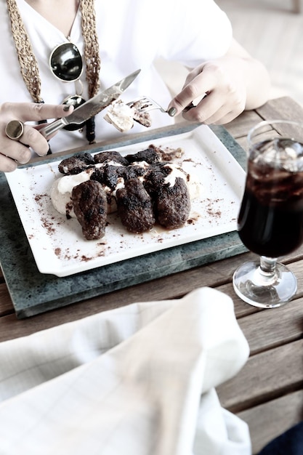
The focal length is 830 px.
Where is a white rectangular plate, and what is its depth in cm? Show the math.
Position in the image: (117, 240)
Edges: (27, 234), (243, 179)
Span in pixels = sqrt((243 - 27)^2 + (234 - 179)^2) = 223 px
Real span: about 30.0 cm
Depth = focal length * real span / span in pixels = 830 * 30.0 / 223 = 111.7 cm
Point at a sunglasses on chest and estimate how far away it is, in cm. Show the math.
Position in the image: (67, 72)
Edges: (63, 43), (77, 129)
Span in pixels = sqrt((77 - 63)^2 + (129 - 43)^2) = 87 px
Real span: about 13.4 cm
Depth = focal length * real span / span in pixels = 830 * 13.4 / 87 = 127.8 cm
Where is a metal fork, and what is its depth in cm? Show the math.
Position in the image: (152, 105)
Edges: (126, 103), (194, 107)
Span in pixels = sqrt((194 - 126)^2 + (107 - 103)^2) = 68 px
Real span: about 9.9 cm
Depth = focal length * real span / span in pixels = 830 * 9.9 / 68 = 120.8 cm
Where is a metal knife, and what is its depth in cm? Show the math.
Position in the image: (91, 106)
Edges: (43, 135), (140, 70)
Span in pixels = sqrt((140 - 43)^2 + (135 - 70)^2) = 117 px
Real span: about 16.4 cm
Depth = focal length * real span / span in pixels = 830 * 16.4 / 117 = 116.3 cm
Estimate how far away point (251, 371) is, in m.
0.947
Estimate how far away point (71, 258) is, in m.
1.069
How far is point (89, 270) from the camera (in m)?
1.065
